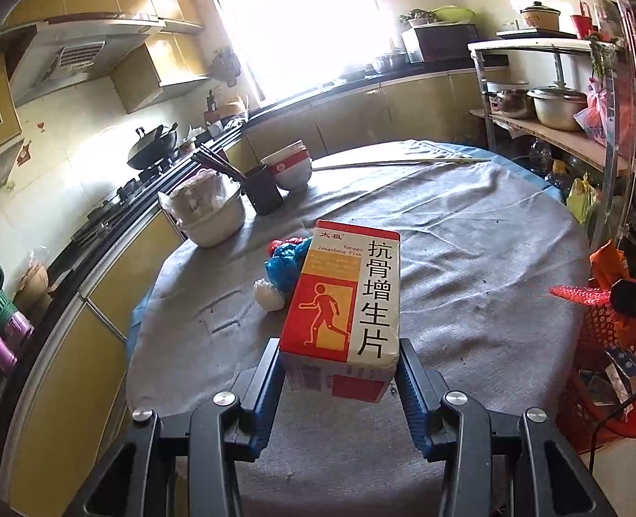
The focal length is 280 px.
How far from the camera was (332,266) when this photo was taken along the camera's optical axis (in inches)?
5.15

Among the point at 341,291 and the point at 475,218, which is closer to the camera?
the point at 341,291

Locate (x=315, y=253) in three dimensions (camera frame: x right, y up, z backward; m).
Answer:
(-0.001, 0.003, -0.137)

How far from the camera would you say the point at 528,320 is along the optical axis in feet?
0.712

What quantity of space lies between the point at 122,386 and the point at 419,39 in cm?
211.5

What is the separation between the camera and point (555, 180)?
64.6cm

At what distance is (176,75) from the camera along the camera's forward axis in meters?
1.339

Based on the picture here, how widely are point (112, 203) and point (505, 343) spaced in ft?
3.054

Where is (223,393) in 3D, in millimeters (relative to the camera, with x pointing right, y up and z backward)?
(-31, -43, -80)

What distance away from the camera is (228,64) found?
1.725 metres

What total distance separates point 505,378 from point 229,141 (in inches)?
60.92

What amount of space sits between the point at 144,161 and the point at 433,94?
1.581m

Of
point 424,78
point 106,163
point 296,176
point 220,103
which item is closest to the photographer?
point 296,176

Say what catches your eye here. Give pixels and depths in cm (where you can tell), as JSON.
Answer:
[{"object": "long stick", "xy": [401, 163], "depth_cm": 61.5}, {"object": "grey-clothed round table", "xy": [475, 253], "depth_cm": 31.9}, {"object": "metal pot", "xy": [557, 109]}]

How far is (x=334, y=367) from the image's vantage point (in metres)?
0.102

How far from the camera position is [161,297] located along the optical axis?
53.5 centimetres

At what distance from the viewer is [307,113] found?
1.503 m

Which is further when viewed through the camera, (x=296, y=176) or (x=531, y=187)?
(x=296, y=176)
